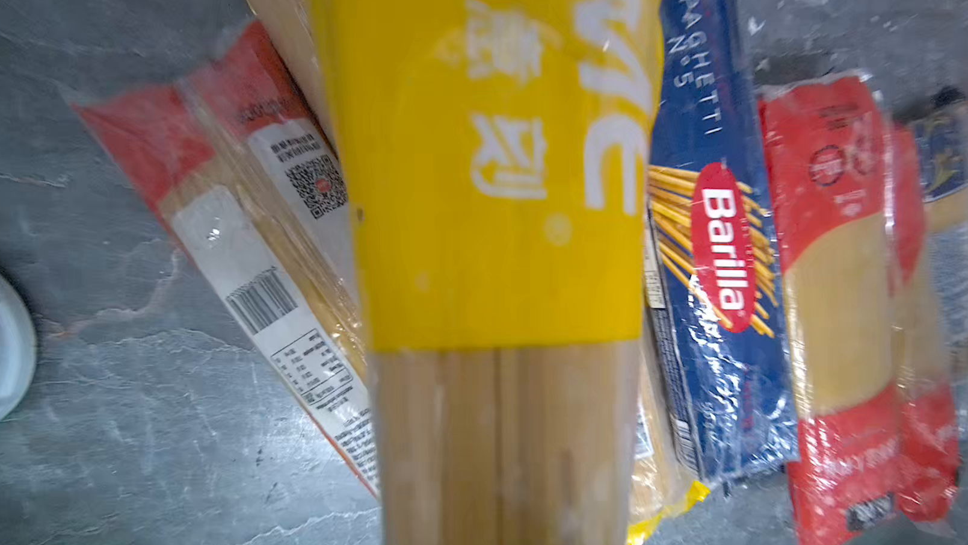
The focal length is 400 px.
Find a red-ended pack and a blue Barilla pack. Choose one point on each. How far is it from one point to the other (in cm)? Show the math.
Red-ended pack: at (825, 124), depth ≈ 22.8 cm
Blue Barilla pack: at (721, 327), depth ≈ 21.8 cm
Difference across the image ≈ 12.5 cm
Depth difference = 22.8 - 21.8 = 1.0 cm
Total distance = sqrt(difference across the image^2 + depth difference^2) = sqrt(12.5^2 + 1.0^2) = 12.5 cm
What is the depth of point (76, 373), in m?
0.20
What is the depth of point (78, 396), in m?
0.20
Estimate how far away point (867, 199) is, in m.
0.24
